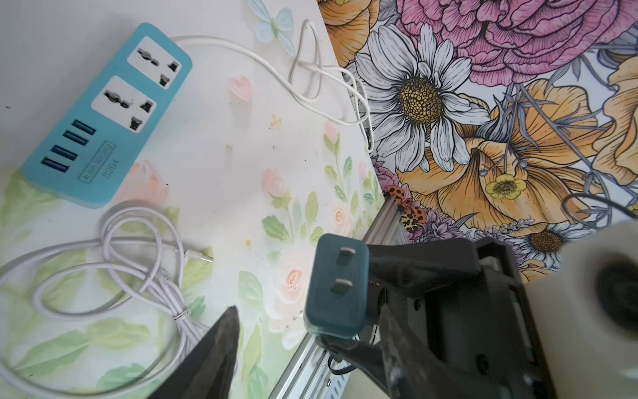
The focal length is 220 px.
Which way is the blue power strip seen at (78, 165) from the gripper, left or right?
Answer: left
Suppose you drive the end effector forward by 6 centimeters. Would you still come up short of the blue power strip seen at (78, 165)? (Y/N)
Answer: Y
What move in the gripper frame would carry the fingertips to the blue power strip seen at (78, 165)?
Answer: left by 17.3 centimeters; up by 3.0 centimeters; forward by 9.4 centimeters
